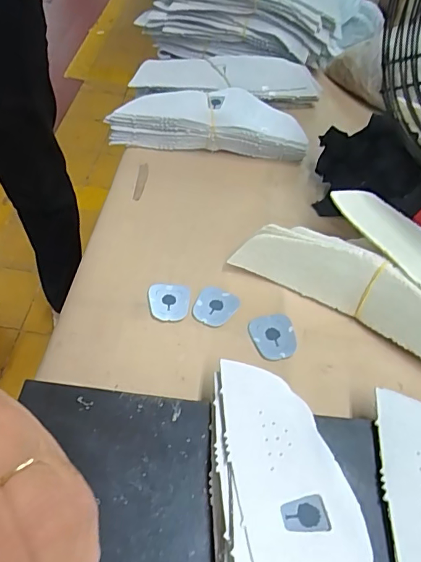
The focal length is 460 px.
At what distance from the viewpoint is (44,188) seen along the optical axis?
839 millimetres

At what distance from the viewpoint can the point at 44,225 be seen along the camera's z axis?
0.902m

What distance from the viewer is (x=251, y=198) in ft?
1.522

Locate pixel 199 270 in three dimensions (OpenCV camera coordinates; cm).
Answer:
(-1.0, -0.9, 40.3)

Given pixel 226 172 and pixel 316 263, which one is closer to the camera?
pixel 316 263

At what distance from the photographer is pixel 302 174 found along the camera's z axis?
1.626ft

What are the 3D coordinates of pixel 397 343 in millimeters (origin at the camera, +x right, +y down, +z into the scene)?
(144, 49, 361)

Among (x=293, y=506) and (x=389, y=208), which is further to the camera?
(x=389, y=208)

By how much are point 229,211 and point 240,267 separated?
0.079 m

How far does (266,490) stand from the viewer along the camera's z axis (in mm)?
237

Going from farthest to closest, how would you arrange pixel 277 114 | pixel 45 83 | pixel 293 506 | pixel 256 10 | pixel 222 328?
pixel 45 83 → pixel 256 10 → pixel 277 114 → pixel 222 328 → pixel 293 506

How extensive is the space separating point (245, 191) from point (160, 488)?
0.302m

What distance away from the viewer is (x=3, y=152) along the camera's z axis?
761 mm

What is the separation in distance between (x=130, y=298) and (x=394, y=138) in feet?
0.937

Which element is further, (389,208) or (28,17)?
(28,17)

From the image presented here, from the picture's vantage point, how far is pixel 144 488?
0.264 meters

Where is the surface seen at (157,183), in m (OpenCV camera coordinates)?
(-0.054, -0.099, 0.469)

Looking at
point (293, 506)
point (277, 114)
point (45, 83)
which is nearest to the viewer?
point (293, 506)

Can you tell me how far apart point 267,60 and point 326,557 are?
0.518 meters

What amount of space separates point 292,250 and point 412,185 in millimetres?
135

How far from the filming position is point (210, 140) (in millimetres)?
484

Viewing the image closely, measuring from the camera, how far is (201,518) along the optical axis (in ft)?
0.839

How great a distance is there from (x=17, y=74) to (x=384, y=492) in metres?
0.694
